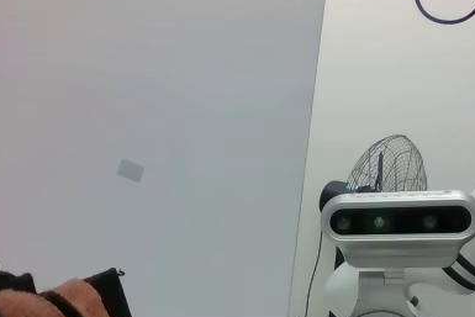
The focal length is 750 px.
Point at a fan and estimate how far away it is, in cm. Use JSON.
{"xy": [385, 164], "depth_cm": 274.0}
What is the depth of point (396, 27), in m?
2.660
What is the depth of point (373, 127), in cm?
271.4
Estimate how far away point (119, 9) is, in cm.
90.2
